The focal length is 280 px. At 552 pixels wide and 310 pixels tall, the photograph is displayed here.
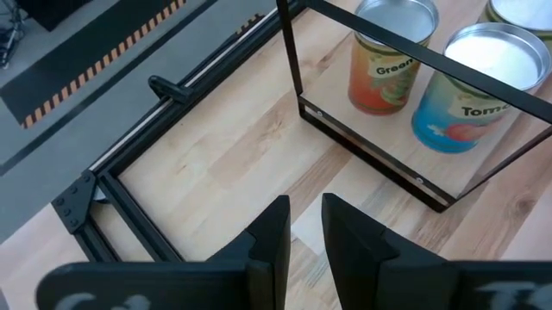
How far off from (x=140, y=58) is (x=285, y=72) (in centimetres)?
163.1

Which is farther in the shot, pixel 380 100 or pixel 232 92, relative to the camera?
pixel 232 92

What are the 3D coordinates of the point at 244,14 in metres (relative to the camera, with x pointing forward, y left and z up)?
(1.744, 0.215, 0.902)

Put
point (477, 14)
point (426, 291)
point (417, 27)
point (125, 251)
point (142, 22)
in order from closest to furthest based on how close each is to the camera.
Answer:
point (426, 291)
point (417, 27)
point (125, 251)
point (477, 14)
point (142, 22)

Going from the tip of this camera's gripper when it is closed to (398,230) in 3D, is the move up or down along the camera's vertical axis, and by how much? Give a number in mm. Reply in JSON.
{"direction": "down", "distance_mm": 58}

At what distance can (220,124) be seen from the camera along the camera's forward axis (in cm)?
38.9

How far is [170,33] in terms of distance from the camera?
1.77 meters

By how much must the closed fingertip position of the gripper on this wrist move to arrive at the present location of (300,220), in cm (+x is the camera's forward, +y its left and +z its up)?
(20.6, -1.4, -5.1)

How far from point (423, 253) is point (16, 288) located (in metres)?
0.46

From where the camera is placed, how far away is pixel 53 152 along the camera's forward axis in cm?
149.4

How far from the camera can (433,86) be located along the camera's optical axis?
0.23 meters

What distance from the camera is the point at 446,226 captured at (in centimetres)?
28.9

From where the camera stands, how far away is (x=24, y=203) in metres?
1.39

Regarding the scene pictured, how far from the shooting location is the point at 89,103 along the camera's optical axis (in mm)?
1604

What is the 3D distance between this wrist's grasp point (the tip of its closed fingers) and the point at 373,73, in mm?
188

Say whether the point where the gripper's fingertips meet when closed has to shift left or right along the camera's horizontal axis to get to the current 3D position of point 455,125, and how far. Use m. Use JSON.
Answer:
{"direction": "right", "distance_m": 0.139}

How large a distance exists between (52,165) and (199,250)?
5.215 ft

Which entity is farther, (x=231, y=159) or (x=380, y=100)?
(x=231, y=159)

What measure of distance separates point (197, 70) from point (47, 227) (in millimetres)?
292

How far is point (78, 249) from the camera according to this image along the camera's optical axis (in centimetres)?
34.0

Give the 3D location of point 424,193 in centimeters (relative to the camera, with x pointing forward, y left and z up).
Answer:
(28.7, -15.1, -3.7)

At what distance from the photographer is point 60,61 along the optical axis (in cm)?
179.8

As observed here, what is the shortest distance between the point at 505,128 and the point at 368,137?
0.13 meters

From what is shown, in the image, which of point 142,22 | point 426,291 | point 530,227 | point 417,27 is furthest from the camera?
point 142,22

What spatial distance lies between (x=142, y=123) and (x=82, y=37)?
2.02 m

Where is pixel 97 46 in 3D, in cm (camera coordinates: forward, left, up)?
(180.7, 118.2, 73.1)

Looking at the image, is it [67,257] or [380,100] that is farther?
[67,257]
